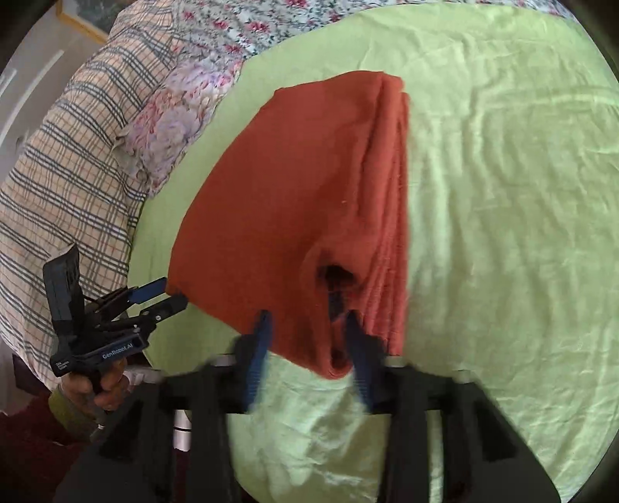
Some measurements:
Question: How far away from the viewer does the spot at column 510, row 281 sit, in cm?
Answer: 10.6cm.

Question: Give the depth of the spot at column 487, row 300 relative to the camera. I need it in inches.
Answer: 4.4in.

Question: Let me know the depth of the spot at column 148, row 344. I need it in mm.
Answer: 170mm.

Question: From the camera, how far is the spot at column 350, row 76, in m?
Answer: 0.204m.

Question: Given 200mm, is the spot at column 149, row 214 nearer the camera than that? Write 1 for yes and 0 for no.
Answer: 0

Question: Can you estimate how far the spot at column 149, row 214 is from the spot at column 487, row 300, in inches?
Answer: 26.7in.

